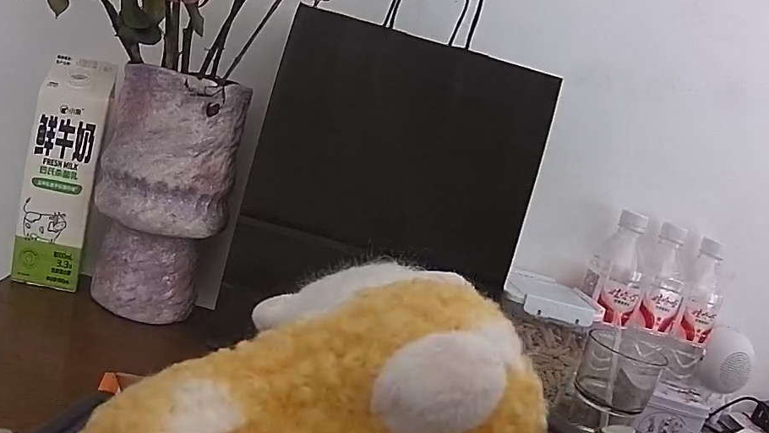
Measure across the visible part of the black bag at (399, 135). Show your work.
Actual size ~ 24.8 cm
Endpoints: (271, 100), (536, 173)
Size in the image = sqrt((536 - 271)**2 + (173 - 100)**2) = 275 px
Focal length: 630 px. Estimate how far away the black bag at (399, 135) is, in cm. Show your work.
Distance = focal length * actual size / size in the image = 630 * 24.8 / 275 = 56.8 cm
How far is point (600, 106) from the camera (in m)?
0.642
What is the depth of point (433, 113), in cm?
55.0
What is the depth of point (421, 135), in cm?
55.3
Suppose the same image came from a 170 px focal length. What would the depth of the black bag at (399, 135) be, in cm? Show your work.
Distance = focal length * actual size / size in the image = 170 * 24.8 / 275 = 15.3 cm
